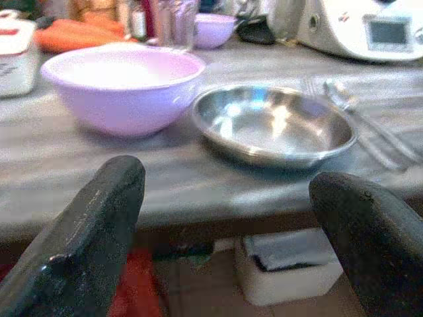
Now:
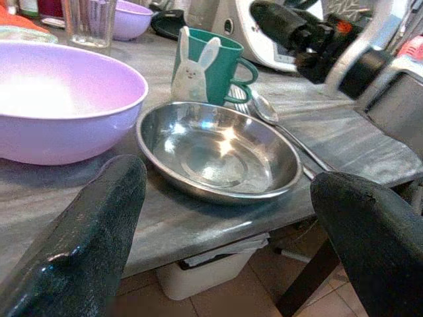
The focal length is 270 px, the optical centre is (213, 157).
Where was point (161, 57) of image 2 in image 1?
[241, 59]
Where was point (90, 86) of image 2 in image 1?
[162, 77]
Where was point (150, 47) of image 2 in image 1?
[232, 52]
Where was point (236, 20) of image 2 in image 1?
[320, 14]
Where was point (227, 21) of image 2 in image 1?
[312, 18]
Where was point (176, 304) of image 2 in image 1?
[257, 309]
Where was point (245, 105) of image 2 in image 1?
[317, 93]
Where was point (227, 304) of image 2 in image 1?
out of view
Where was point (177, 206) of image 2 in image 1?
[218, 172]
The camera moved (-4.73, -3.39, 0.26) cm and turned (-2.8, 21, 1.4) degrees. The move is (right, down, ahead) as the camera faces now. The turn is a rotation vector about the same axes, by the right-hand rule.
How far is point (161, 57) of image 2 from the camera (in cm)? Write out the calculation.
Same point in image 1: (241, 59)
Lens distortion: small
Corrected for the turn = (241, 59) rotated by (2.8, -21, -1.4) degrees = (137, 41)
Parallax in x = 137 - 161 = -24 px
Pixels from centre = 137 - 213 = -76 px
Depth = (focal length * move right - pixels from centre * move ahead) / parallax = (270 * (-4.73) - (-76) * 0.26) / (-24) = (-1277.1 - (-19.76)) / (-24) = -1257.34 / (-24) = 52.4 cm
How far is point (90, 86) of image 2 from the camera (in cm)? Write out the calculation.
Same point in image 1: (162, 77)
Lens distortion: small
Corrected for the turn = (162, 77) rotated by (2.8, -21, -1.4) degrees = (42, 51)
Parallax in x = 42 - 90 = -48 px
Pixels from centre = 42 - 213 = -171 px
Depth = (focal length * move right - pixels from centre * move ahead) / parallax = (270 * (-4.73) - (-171) * 0.26) / (-48) = (-1277.1 - (-44.46)) / (-48) = -1232.64 / (-48) = 25.7 cm
